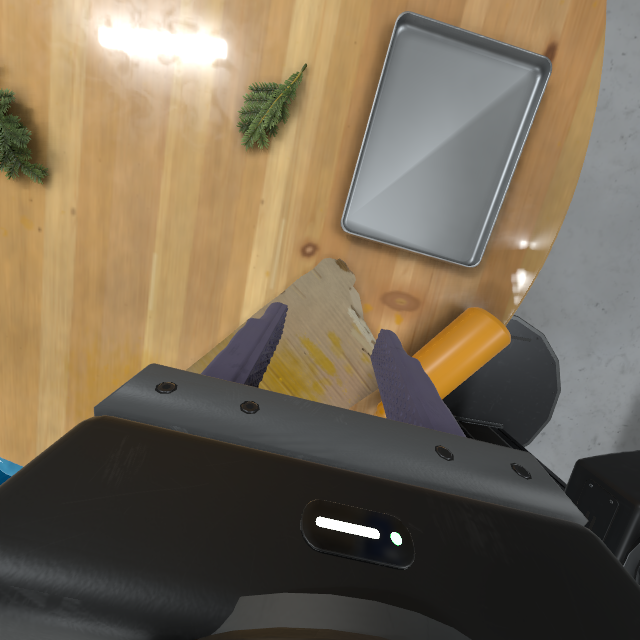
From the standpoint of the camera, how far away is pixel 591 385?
3.991ft

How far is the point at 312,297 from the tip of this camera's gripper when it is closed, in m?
0.210

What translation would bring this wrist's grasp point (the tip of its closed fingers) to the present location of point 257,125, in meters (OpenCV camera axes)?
(-0.087, -0.257, 0.157)

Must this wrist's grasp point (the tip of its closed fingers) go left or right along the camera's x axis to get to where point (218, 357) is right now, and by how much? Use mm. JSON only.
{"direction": "left", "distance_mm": 46}

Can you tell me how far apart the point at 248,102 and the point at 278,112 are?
41mm

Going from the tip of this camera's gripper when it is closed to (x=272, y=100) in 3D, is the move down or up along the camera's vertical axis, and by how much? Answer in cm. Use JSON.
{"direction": "up", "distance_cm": 28.4}

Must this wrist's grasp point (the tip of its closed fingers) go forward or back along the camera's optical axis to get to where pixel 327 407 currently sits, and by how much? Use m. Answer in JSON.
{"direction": "back", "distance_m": 0.112}

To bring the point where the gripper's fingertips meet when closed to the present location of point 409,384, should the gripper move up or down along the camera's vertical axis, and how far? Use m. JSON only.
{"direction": "down", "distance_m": 0.020}

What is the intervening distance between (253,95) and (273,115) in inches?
1.55

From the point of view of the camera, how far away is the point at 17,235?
37.8 cm

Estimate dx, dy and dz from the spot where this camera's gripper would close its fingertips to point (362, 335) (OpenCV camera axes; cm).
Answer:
(5.6, 1.5, 21.5)

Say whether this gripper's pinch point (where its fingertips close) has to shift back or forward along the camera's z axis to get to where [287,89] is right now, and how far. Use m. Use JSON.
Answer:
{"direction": "forward", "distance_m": 0.149}

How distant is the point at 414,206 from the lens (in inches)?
14.49

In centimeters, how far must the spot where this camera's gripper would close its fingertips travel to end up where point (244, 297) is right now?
24.3

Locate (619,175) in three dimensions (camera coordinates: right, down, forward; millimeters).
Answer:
(1180, -570, 1058)

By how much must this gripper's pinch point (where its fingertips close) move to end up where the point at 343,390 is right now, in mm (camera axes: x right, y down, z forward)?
(29, 101, 231)

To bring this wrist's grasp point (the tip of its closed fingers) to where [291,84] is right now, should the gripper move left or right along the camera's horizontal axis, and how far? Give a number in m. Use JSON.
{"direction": "left", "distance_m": 0.043}

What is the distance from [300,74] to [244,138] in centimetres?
10.4

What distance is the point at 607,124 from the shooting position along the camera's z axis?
102.5 centimetres

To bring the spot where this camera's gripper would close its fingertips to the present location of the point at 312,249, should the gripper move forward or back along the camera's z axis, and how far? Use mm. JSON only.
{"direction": "forward", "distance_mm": 196}
